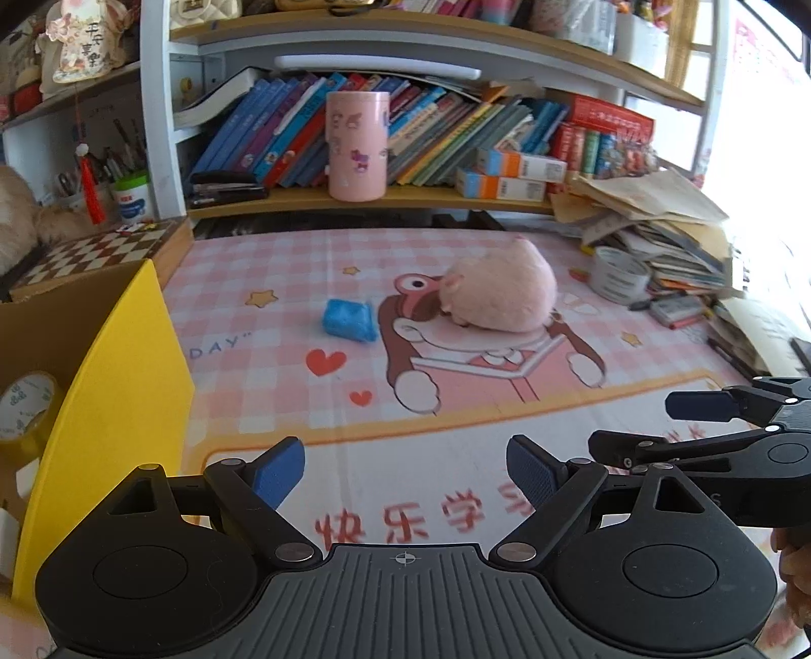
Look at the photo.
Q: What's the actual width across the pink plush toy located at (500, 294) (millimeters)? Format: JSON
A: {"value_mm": 106}
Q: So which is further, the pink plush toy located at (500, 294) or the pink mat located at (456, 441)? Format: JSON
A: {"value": "pink plush toy"}
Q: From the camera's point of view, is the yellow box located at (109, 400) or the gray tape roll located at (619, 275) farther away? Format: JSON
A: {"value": "gray tape roll"}
